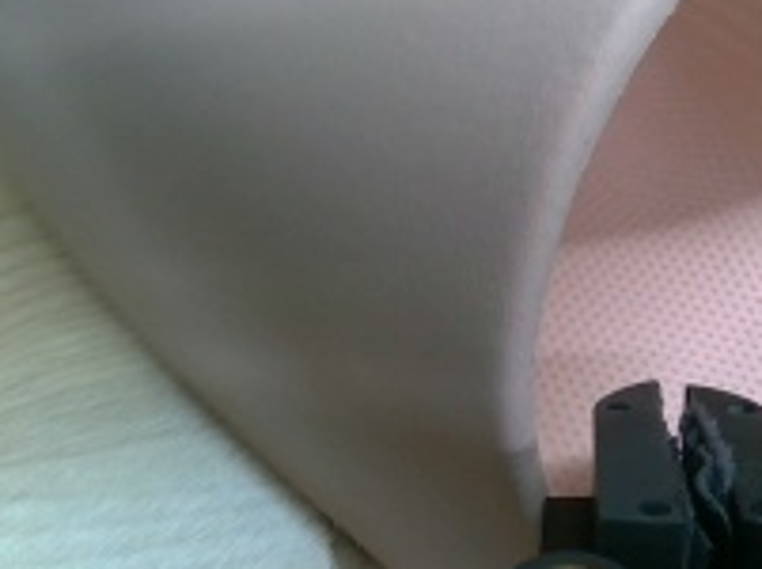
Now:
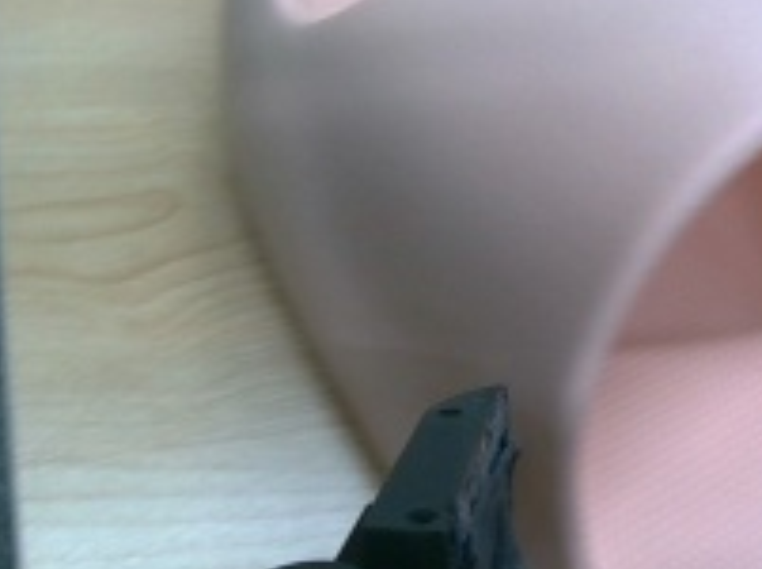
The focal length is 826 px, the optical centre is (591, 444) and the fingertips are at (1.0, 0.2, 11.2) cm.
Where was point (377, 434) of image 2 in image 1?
[257, 436]
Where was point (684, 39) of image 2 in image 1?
out of view
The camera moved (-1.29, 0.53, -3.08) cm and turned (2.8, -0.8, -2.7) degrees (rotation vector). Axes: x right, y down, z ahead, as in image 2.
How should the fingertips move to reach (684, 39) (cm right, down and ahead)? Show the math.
Same point in image 1: out of view, so can't triangulate
Depth by eye ≈ 12.0 cm
Right of the camera = (x − centre x) × depth ÷ focal length = (684 − 591) × 12.0 ÷ 826 = 1.4 cm
Down from the camera = (y − centre y) × depth ÷ focal length = (39 − 444) × 12.0 ÷ 826 = -5.9 cm
From the fingertips = (right, down, depth) − fingertips = (1.4, -5.9, 12.0) − (1.0, 0.2, 11.2) = (0.4, -6.1, 0.8) cm
Between the fingers? no
